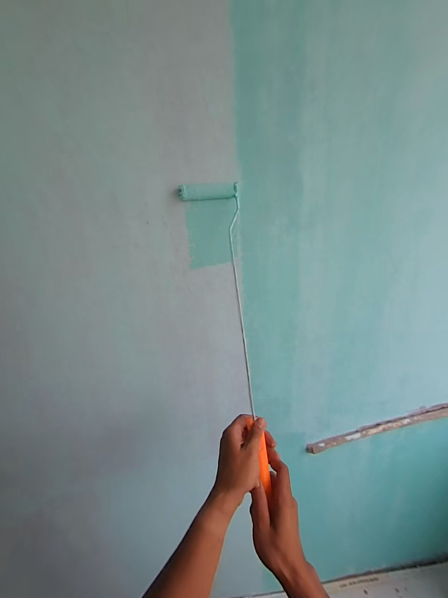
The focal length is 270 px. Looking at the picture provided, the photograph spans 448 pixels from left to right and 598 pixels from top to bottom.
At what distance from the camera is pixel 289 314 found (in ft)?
2.184

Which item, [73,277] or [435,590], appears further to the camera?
[435,590]

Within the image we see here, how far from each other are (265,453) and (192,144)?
55.7 cm

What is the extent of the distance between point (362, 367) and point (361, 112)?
1.977 feet

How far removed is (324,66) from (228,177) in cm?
25.6

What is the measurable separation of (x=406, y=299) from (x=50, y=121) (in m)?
0.862

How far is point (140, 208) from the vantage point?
533 millimetres

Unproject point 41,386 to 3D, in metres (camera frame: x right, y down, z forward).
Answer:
(-0.444, 0.212, 0.641)

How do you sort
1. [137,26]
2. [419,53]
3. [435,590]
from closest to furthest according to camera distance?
[137,26]
[419,53]
[435,590]

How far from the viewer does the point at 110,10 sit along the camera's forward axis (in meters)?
0.419

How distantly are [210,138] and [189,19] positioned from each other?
0.552 ft

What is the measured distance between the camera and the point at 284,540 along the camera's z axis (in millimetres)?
352

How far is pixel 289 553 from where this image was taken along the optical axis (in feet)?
1.136

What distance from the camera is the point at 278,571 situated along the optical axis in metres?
0.335

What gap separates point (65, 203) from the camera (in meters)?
0.522

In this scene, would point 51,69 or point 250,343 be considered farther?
point 250,343

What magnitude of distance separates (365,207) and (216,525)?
25.18 inches

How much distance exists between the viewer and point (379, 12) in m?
0.459

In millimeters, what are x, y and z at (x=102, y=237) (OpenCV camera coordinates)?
(-254, -129, 553)

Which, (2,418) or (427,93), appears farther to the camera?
(2,418)

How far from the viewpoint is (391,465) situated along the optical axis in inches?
33.76

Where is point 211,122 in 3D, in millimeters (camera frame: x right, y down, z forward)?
(-23, -327, 492)

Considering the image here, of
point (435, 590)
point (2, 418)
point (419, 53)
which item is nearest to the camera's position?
point (419, 53)
